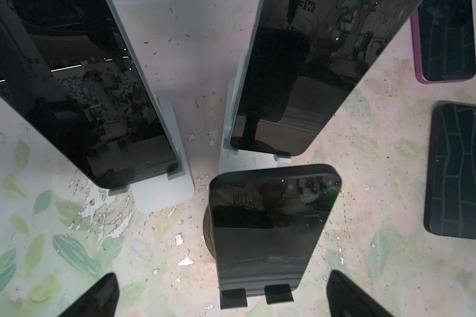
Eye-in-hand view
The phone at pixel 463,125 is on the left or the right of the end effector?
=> right
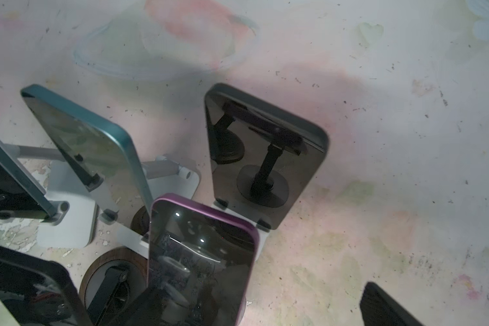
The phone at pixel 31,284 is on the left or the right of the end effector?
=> left
